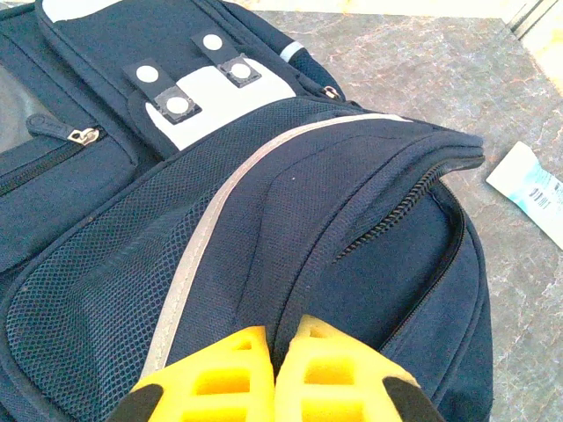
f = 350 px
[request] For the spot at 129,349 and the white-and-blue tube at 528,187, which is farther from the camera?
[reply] The white-and-blue tube at 528,187
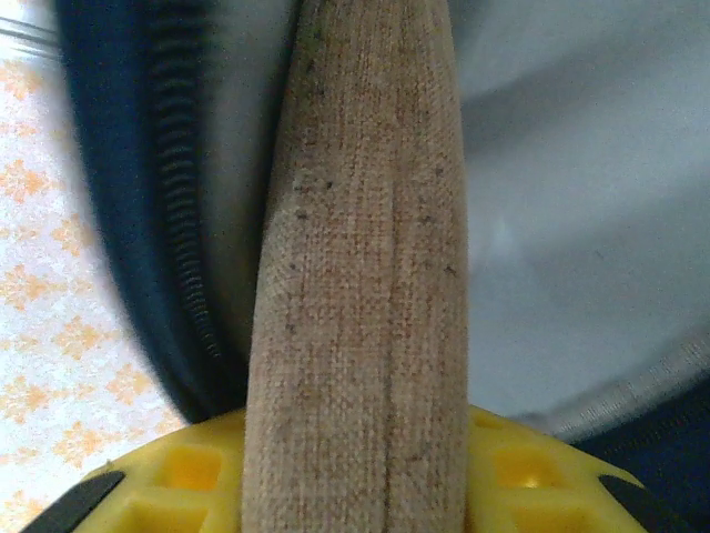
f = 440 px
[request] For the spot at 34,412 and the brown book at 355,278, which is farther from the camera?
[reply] The spot at 34,412
